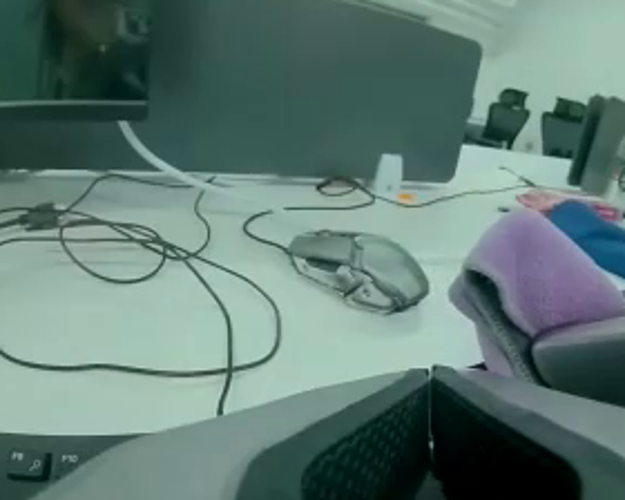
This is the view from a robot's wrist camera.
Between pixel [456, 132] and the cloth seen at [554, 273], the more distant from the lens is pixel [456, 132].
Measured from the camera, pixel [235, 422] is 84 mm away.
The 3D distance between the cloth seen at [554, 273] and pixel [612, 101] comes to 730 mm.
